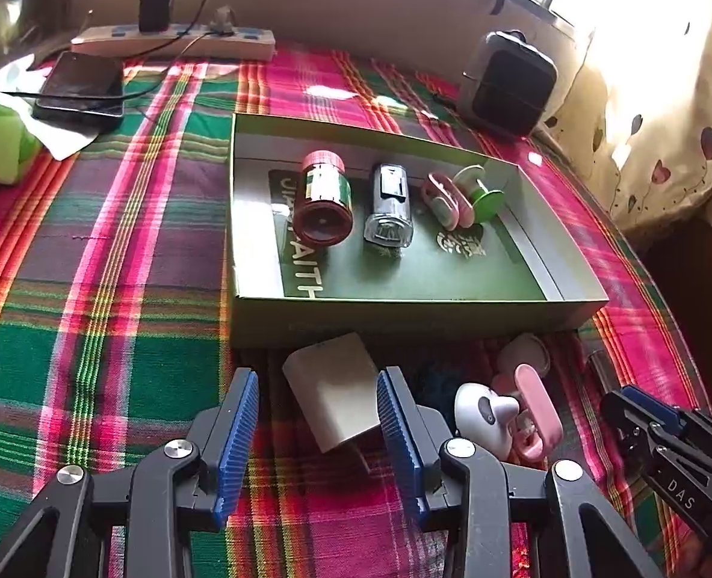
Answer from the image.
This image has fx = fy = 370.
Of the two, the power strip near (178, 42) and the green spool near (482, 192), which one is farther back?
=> The power strip
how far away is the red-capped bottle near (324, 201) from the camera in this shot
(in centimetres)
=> 17.8 centimetres
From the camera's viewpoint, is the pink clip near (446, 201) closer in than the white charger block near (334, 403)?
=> No
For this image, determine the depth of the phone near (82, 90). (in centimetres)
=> 20.3 centimetres
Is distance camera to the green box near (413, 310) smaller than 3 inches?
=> No
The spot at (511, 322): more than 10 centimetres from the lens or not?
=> Yes
